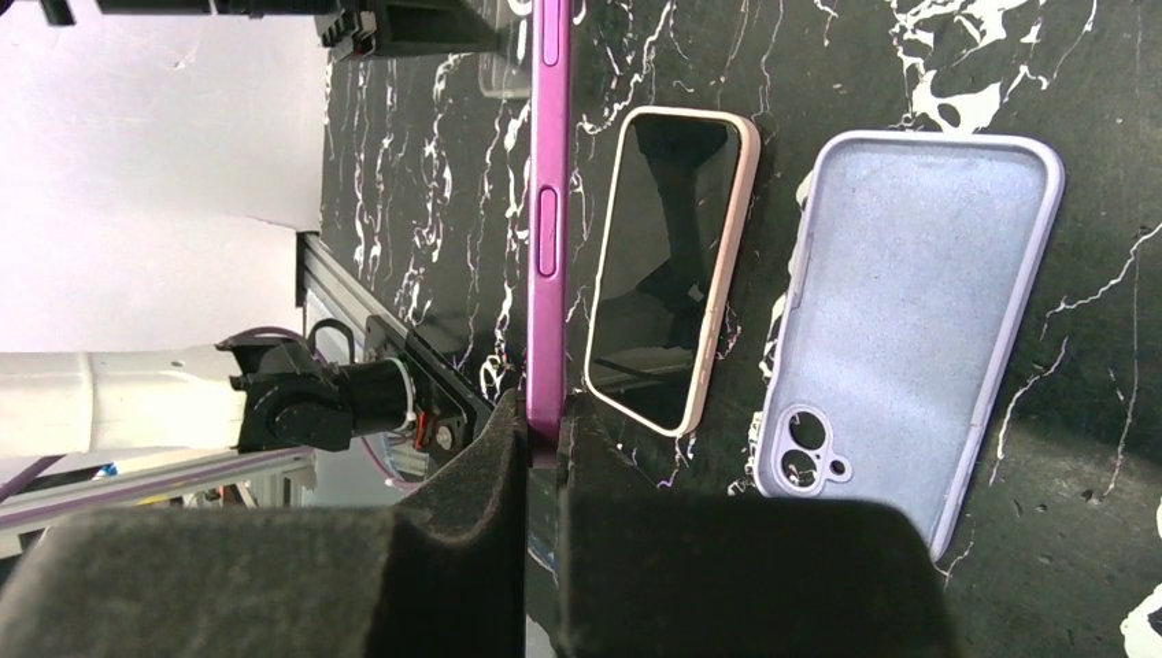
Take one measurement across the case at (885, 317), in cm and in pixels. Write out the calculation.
True size ≈ 7.9 cm
Edges: (791, 287), (1008, 357)
Size in pixels = √((1008 - 791)² + (357 - 287)²) = 228 px
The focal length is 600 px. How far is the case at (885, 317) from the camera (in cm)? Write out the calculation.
Depth = focal length × true size / size in pixels = 600 × 7.9 / 228 = 20.8 cm
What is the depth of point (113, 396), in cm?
36.2
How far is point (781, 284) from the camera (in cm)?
25.1
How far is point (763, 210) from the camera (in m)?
0.25
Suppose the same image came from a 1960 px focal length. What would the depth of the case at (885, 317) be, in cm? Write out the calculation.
Depth = focal length × true size / size in pixels = 1960 × 7.9 / 228 = 67.9 cm
